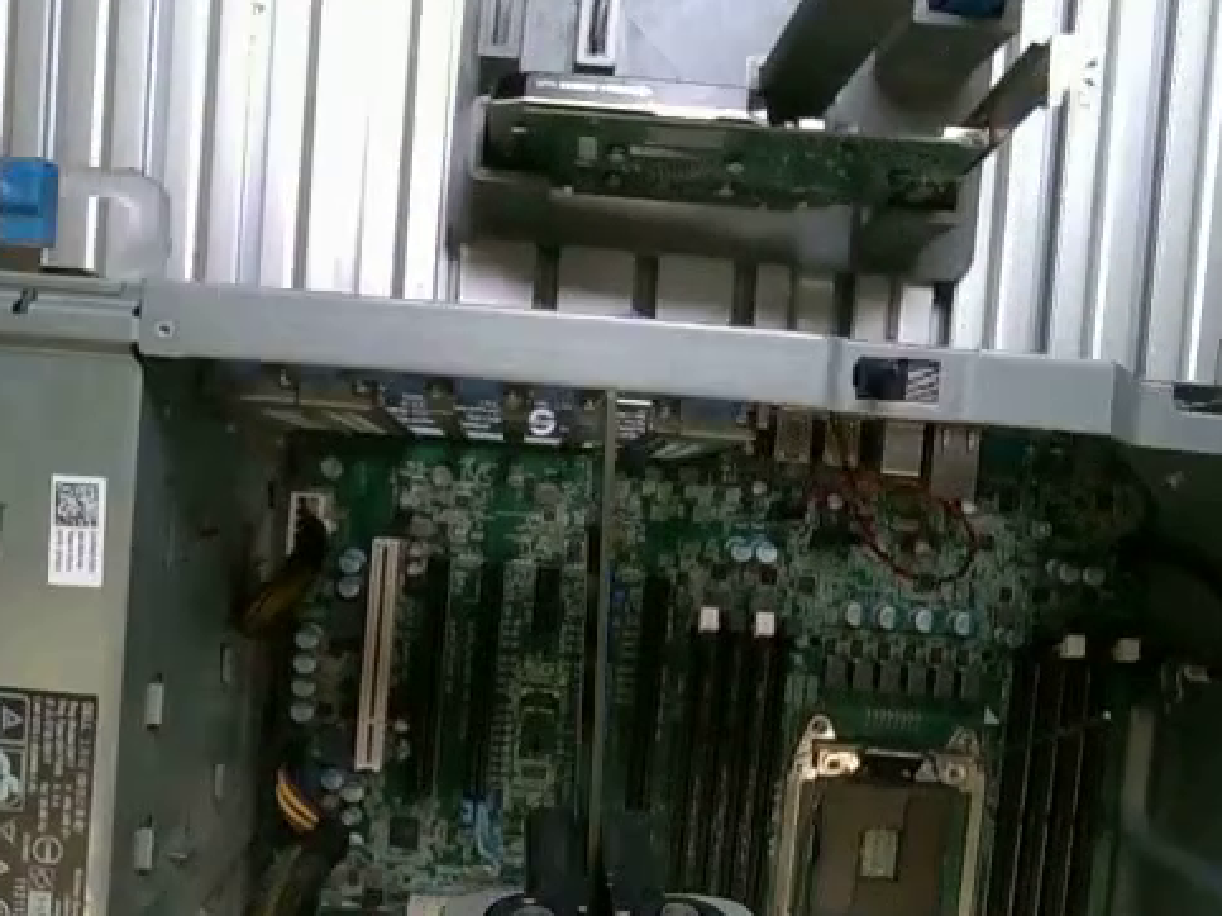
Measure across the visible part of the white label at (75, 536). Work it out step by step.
Real span ≈ 2.5 cm
Endpoints: (74, 586), (78, 477)
Span in the image = √((78 - 74)² + (586 - 477)²) = 109 px
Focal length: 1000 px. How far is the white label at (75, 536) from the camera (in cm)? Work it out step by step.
Depth = focal length · real span / span in the image = 1000 · 2.5 / 109 = 22.9 cm
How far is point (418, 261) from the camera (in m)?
0.393
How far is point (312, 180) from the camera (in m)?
0.392
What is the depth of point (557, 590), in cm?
37.2
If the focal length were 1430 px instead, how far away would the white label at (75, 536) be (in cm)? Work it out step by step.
Depth = focal length · real span / span in the image = 1430 · 2.5 / 109 = 32.8 cm
